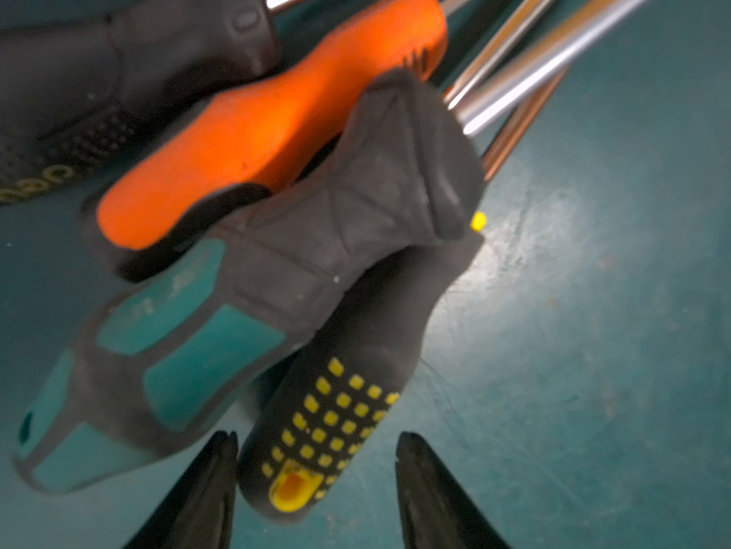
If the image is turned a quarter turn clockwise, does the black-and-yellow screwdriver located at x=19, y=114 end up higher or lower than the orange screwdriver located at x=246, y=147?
Higher.
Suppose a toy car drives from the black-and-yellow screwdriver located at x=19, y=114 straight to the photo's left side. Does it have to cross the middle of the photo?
No.
